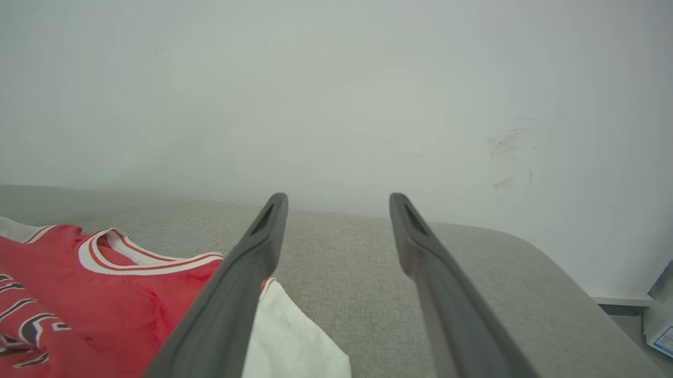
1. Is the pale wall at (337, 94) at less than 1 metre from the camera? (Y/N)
Y
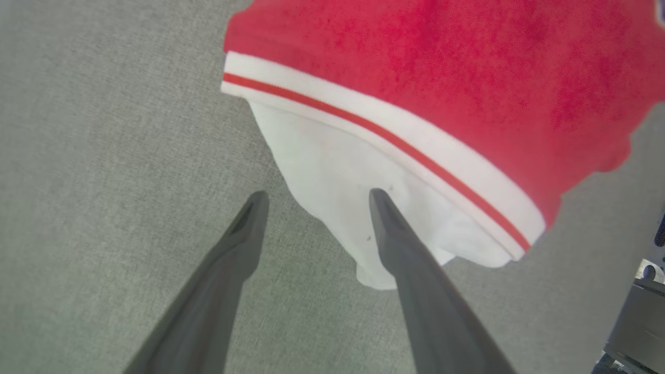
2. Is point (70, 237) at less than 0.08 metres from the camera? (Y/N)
N
